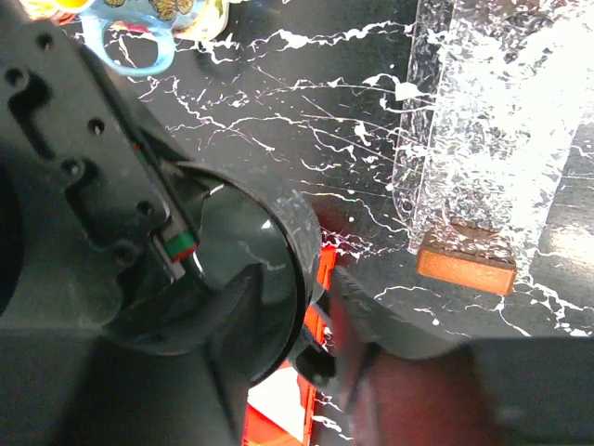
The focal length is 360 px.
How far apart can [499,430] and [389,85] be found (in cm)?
30.4

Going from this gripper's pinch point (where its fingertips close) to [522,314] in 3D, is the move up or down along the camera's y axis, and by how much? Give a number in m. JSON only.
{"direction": "down", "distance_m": 0.056}

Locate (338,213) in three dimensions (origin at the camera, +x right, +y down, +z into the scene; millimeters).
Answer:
(39, -13, 352)

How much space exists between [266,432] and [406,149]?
1.122ft

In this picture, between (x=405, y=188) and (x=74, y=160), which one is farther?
(x=405, y=188)

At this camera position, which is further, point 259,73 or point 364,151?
point 259,73

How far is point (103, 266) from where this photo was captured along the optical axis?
0.267 ft

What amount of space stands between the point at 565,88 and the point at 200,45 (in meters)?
0.32

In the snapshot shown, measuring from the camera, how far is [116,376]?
0.116 feet

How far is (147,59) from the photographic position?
1.302ft

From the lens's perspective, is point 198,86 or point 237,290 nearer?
point 237,290

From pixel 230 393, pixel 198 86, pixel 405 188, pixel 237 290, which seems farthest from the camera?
pixel 198 86

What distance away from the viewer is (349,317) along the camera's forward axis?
0.09 meters

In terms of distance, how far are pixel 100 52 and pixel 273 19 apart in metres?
0.15

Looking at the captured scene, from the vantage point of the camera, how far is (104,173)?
0.08 m

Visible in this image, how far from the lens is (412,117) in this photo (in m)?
0.29

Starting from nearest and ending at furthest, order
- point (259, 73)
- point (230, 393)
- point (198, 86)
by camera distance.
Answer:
point (230, 393) < point (259, 73) < point (198, 86)

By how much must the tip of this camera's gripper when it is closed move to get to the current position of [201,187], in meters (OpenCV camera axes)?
(-0.037, -0.035, -0.004)

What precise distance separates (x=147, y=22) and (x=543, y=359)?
0.37m

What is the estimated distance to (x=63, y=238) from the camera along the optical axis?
80 millimetres

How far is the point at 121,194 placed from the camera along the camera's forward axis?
0.08 m

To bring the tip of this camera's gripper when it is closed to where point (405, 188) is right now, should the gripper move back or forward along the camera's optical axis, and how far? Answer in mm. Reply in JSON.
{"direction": "forward", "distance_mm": 166}

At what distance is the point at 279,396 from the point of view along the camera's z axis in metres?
0.39

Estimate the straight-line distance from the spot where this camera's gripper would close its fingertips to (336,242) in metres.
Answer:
0.22

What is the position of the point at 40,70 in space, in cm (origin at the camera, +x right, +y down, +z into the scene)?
(-5.6, -3.4, 7.8)

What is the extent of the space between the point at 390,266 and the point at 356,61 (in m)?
0.18

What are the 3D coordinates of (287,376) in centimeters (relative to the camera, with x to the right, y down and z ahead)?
(-1.2, 15.7, 37.6)
